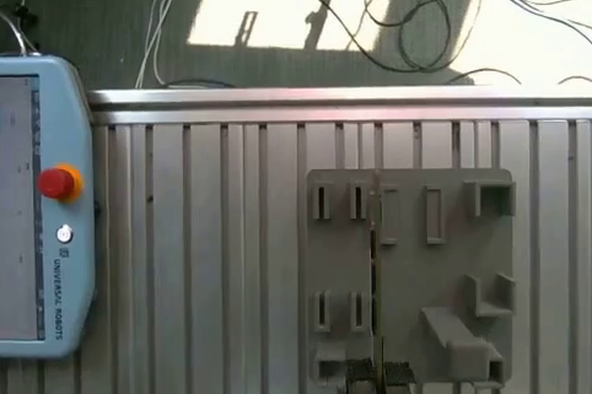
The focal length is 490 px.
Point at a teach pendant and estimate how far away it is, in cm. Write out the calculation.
Pixel: (4, 227)
Opposite edges: (25, 52), (25, 357)
Apparent span = 357 − 52 = 305 px
Real span ≈ 29.9 cm
Depth = focal length × real span ÷ apparent span = 490 × 29.9 ÷ 305 = 48.0 cm
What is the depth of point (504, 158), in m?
0.497
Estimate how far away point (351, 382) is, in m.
0.146
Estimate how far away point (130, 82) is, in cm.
134.8
